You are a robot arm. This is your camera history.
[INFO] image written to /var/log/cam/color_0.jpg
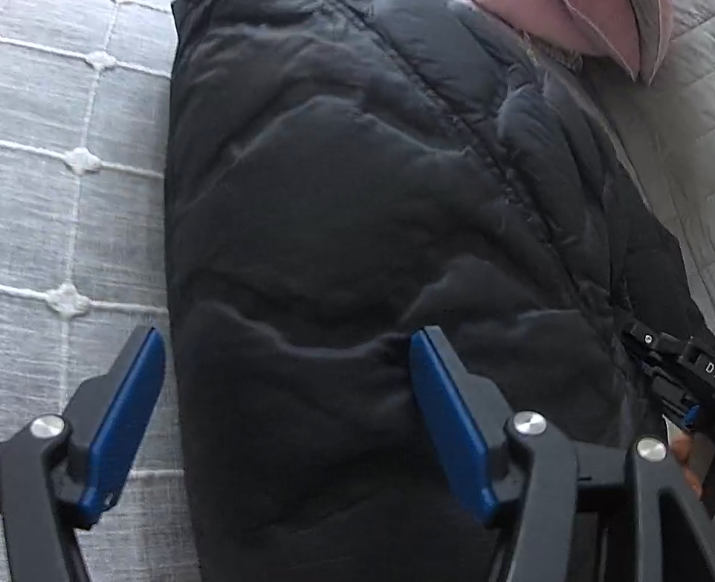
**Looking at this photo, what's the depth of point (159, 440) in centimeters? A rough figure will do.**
17 cm

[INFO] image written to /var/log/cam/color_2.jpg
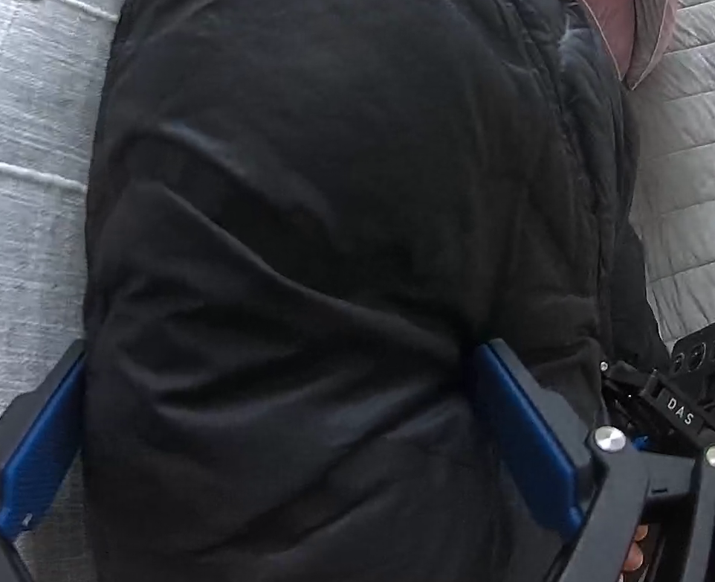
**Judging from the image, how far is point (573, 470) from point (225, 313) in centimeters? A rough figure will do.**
7 cm

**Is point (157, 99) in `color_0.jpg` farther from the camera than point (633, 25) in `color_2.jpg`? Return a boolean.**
false

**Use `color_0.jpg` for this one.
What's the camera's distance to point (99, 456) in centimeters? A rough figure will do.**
7 cm

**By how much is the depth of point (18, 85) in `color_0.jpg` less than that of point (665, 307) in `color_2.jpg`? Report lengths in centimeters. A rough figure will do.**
69 cm

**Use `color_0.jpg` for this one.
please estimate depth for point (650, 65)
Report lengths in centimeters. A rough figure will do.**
84 cm

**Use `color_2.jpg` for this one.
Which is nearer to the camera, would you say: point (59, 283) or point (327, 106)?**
point (327, 106)

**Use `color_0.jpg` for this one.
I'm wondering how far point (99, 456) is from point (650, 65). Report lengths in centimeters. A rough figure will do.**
121 cm

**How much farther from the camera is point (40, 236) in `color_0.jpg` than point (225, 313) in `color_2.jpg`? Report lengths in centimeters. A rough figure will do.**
9 cm

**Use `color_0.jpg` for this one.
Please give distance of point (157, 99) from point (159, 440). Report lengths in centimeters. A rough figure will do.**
19 cm

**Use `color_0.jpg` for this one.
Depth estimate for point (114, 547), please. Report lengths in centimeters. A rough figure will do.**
14 cm

